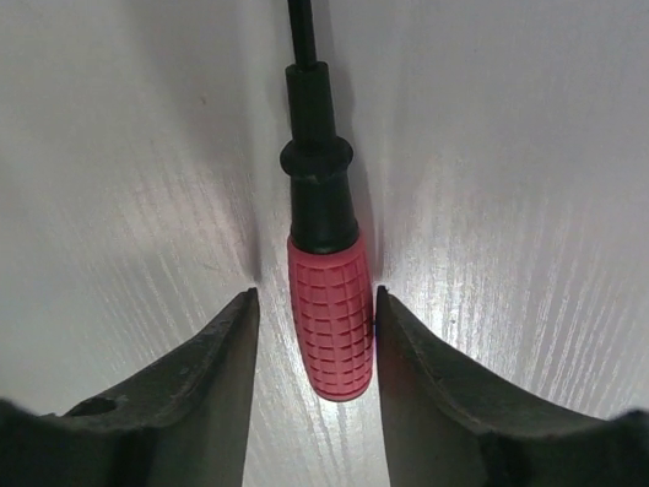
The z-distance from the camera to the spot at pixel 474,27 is 10.9 centimetres.
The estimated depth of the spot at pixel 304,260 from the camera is 12.7 centimetres.
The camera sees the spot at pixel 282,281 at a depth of 15.5 centimetres.
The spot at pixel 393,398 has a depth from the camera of 10.9 centimetres.
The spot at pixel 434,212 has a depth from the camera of 13.9 centimetres.
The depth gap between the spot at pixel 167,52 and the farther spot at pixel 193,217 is 2.8 centimetres.
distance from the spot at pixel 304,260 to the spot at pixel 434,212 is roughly 3.8 centimetres
